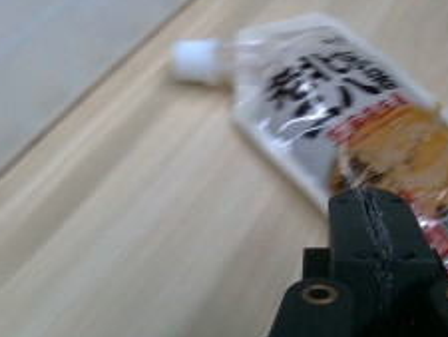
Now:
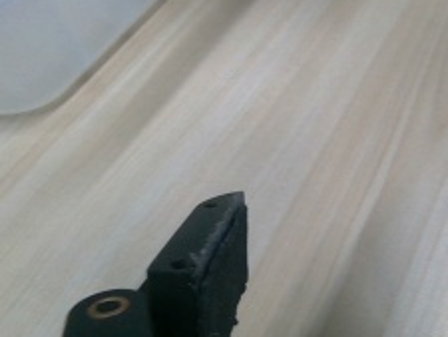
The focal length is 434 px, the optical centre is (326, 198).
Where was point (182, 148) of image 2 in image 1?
[83, 264]
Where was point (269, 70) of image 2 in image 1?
[183, 176]
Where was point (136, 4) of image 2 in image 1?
[44, 114]
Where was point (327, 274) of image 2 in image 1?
out of view
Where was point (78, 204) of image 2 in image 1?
out of view
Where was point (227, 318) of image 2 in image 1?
on the gripper
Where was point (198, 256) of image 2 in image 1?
on the gripper
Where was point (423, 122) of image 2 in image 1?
hidden
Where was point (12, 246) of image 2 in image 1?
out of view
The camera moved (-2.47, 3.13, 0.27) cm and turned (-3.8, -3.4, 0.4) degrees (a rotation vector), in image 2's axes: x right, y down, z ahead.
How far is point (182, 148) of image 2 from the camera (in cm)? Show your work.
In image 1: (83, 264)
Lens distortion: small
Without the rotation = (83, 264) rotated by (3.8, 3.4, -0.4) degrees = (118, 235)
Disparity in y = 235 - 148 = 87 px
Pixels from centre = 235 - 198 = 37 px
Depth = (focal length * move down - pixels from centre * move ahead) / disparity = (434 * 3.13 - 37 * 0.27) / 87 = (1358.42 - 9.99) / 87 = 1348.43 / 87 = 15.5 cm
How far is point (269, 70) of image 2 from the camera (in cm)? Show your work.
In image 1: (183, 176)
Lens distortion: small
Without the rotation = (183, 176) rotated by (3.8, 3.4, -0.4) degrees = (210, 149)
Disparity in y = 149 - 70 = 79 px
Pixels from centre = 149 - 198 = -49 px
Depth = (focal length * move down - pixels from centre * move ahead) / disparity = (434 * 3.13 - (-49) * 0.27) / 79 = (1358.42 - (-13.23)) / 79 = 1371.65 / 79 = 17.4 cm
